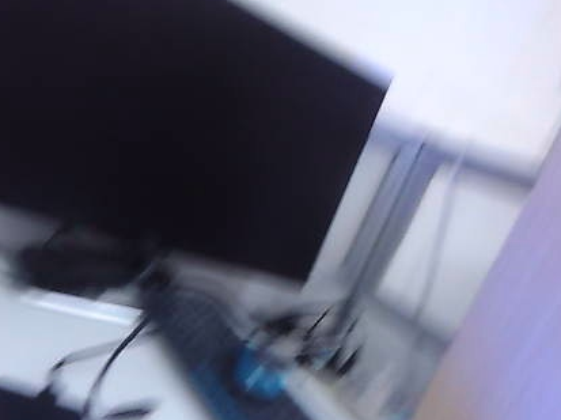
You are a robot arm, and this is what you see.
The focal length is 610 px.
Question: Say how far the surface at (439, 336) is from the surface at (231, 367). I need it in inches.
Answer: 17.0

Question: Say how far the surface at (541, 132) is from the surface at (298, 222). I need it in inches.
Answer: 26.8

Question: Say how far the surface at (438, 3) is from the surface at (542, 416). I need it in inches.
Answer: 27.5

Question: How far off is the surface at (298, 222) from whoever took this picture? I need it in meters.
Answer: 0.886

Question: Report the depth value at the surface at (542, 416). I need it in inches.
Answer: 27.6

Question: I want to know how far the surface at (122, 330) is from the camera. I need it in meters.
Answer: 0.706

